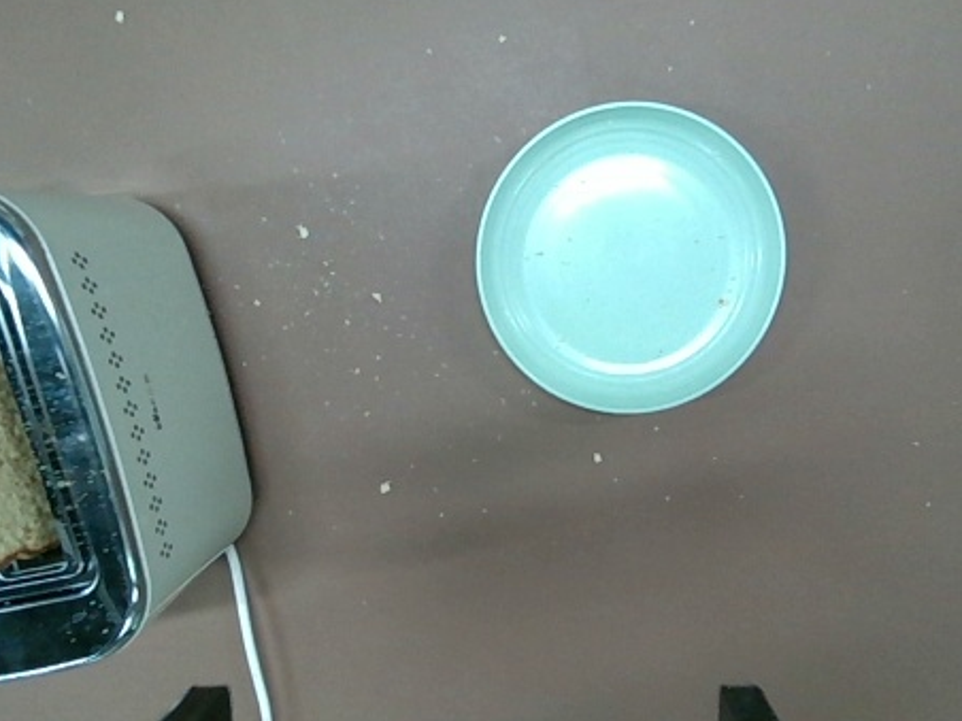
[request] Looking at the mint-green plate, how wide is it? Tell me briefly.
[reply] The width of the mint-green plate is 197 mm.
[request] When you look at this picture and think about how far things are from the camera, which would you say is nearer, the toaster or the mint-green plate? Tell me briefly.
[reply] Between the toaster and the mint-green plate, the lens is nearest to the toaster.
